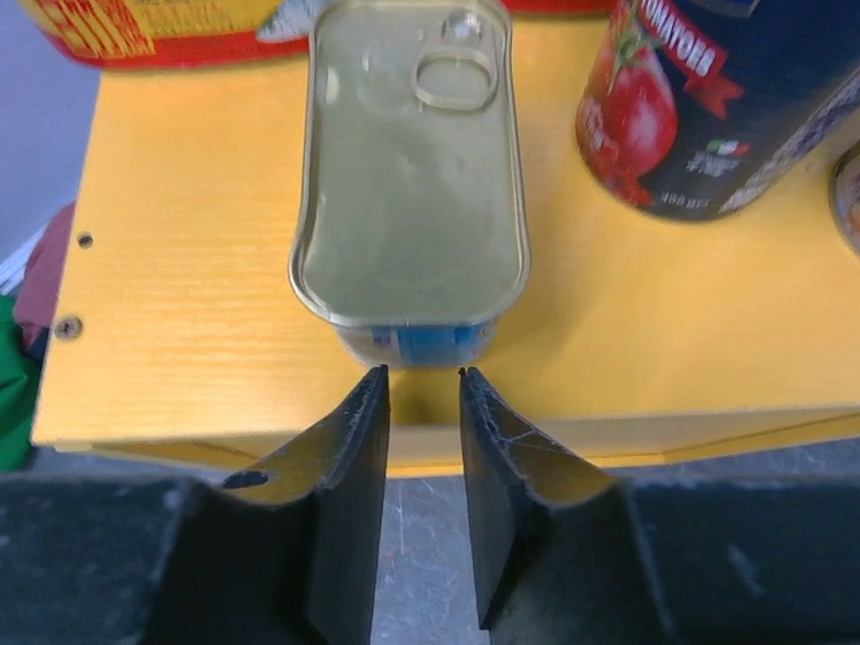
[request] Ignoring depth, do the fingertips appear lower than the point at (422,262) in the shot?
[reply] yes
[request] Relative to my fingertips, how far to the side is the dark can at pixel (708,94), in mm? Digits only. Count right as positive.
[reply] +71
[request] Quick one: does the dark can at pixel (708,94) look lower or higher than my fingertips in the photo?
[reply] higher
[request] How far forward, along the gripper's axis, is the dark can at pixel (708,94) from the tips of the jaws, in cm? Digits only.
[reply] 4.4
